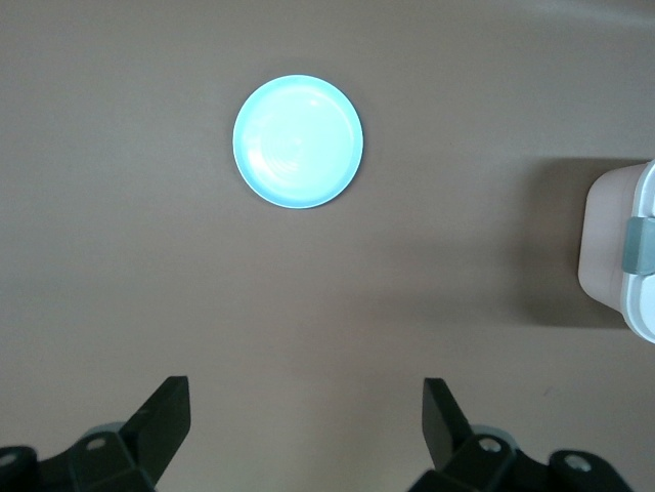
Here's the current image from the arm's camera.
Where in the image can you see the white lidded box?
x=618, y=256

